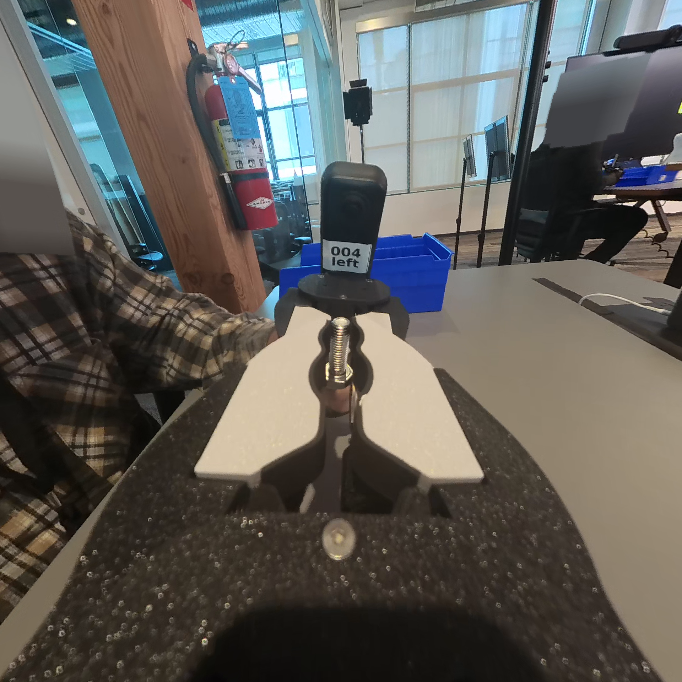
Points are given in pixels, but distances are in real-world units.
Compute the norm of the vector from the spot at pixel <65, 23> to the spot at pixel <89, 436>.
approximately 477 centimetres
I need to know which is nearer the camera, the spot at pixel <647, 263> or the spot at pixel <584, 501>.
the spot at pixel <584, 501>
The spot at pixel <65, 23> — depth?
approximately 282 centimetres
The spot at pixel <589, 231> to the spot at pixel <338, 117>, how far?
approximately 343 centimetres
